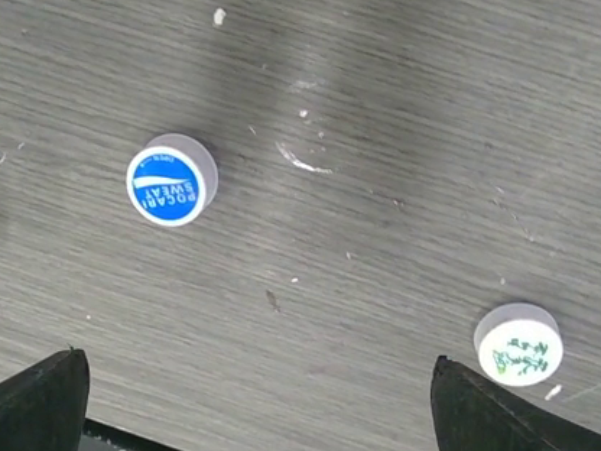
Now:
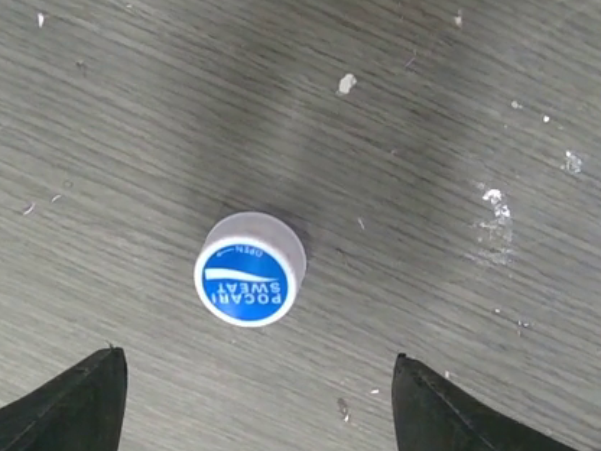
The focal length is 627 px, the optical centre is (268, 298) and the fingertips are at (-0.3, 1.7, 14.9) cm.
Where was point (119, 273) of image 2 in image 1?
[77, 204]
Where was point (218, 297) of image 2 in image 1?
[148, 202]
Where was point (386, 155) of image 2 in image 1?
[259, 70]
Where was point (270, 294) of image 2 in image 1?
[186, 193]
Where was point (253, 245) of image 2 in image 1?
[166, 153]
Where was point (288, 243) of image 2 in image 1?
[196, 152]
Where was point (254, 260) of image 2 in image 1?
[169, 166]
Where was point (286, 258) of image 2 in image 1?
[194, 161]
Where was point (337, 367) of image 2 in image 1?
[260, 262]
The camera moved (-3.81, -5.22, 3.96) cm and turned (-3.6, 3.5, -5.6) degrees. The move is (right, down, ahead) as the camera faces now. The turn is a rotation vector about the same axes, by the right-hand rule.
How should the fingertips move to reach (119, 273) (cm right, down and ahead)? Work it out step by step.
In image 1: (77, 204)
Lens distortion: small
With the camera's turn undone = (77, 204) rotated by (3.6, -3.5, 5.6) degrees = (44, 140)
Parallax in y = 140 - 273 = -133 px
Pixels from centre = 140 - 298 = -158 px
Depth = (focal length * move down - pixels from centre * move ahead) / parallax = (627 * (-5.22) - (-158) * 3.96) / (-133) = (-3272.94 - (-625.68)) / (-133) = -2647.26 / (-133) = 19.9 cm
Right of the camera = (x - centre x) * depth / focal length = (119 - 268) * 19.9 / 627 = -4.7 cm
Down from the camera = (y - centre y) * depth / focal length = (273 - 298) * 19.9 / 627 = -0.8 cm
Offset = (right, down, depth) - fingertips = (-4.7, -0.8, 19.9) - (-0.3, 1.7, 14.9) = (-4.4, -2.5, 5.0) cm
Between the fingers? no
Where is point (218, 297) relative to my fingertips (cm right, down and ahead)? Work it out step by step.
In image 1: (148, 202)
Lens distortion: small
With the camera's turn undone = (148, 202) rotated by (3.6, -3.5, 5.6) degrees = (118, 146)
Parallax in y = 146 - 297 = -151 px
Pixels from centre = 146 - 298 = -152 px
Depth = (focal length * move down - pixels from centre * move ahead) / parallax = (627 * (-5.22) - (-152) * 3.96) / (-151) = (-3272.94 - (-601.92)) / (-151) = -2671.02 / (-151) = 17.7 cm
Right of the camera = (x - centre x) * depth / focal length = (218 - 268) * 17.7 / 627 = -1.4 cm
Down from the camera = (y - centre y) * depth / focal length = (297 - 298) * 17.7 / 627 = 0.0 cm
Offset = (right, down, depth) - fingertips = (-1.4, 0.0, 17.7) - (-0.3, 1.7, 14.9) = (-1.1, -1.7, 2.8) cm
Between the fingers? no
